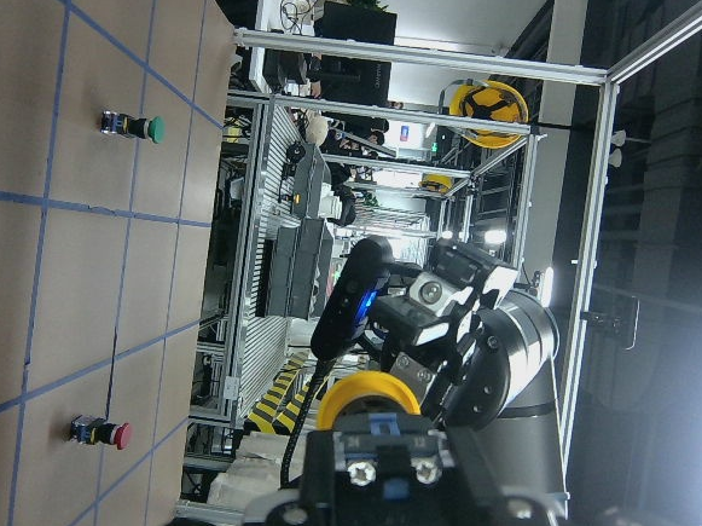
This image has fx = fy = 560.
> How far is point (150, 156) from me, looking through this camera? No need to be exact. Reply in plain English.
From the viewpoint of this photo, point (150, 156) is 0.97 m away.
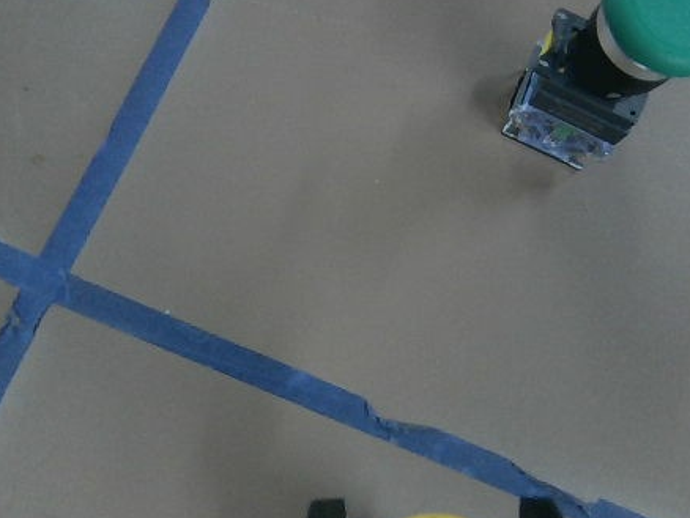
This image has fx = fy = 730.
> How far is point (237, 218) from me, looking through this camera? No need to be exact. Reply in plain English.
From the viewpoint of this photo, point (237, 218) is 0.23 m away.
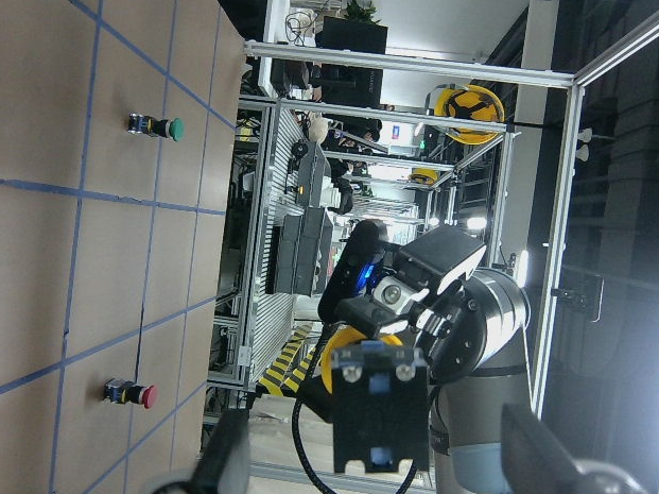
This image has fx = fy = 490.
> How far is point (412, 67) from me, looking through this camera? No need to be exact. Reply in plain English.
From the viewpoint of this photo, point (412, 67) is 1.24 m away.
